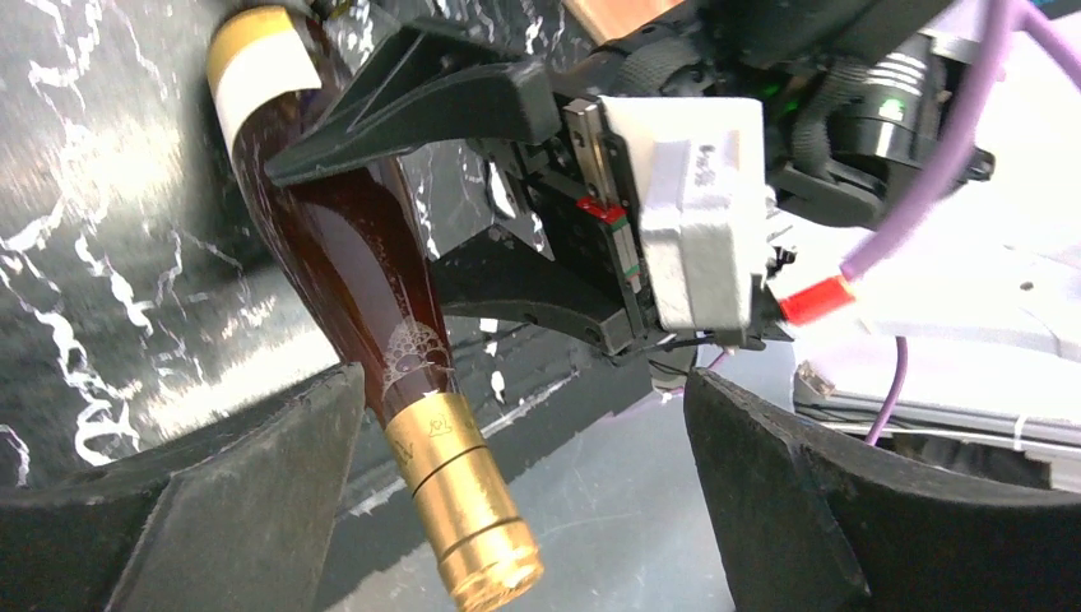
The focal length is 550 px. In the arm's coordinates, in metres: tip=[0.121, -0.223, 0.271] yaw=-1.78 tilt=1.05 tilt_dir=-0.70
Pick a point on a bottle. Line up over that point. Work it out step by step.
Bottle: pixel (335, 226)
Where the gripper would land: (424, 361)
Gap right in the picture: about -0.017 m
Gap up in the picture: about 0.050 m
Picture right, in the arm's axes = (cos(yaw), sin(yaw)) = (cos(-1.78), sin(-1.78)) = (-0.208, -0.978)
Picture up, in the arm's axes = (-sin(yaw), cos(yaw)) = (0.978, -0.208)
Move = gap right * picture right + gap up * picture up = -0.017 * (-0.208, -0.978) + 0.050 * (0.978, -0.208) = (0.052, 0.006) m
Target = tip + move = (0.121, -0.223) + (0.052, 0.006) = (0.173, -0.217) m
Distance to move = sqrt(0.052^2 + 0.006^2) = 0.052 m
Lined up already (within 0.02 m)? 0.052 >= 0.02, so no
